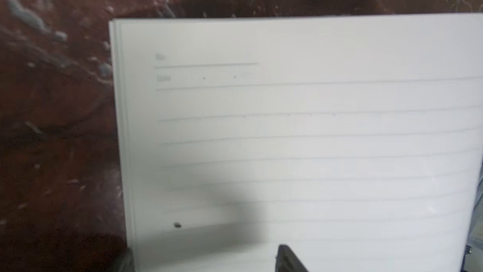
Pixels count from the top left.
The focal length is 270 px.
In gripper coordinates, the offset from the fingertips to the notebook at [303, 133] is 38 mm to the right, 34 mm up and 23 mm forward.
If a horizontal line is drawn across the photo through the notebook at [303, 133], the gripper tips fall below it.
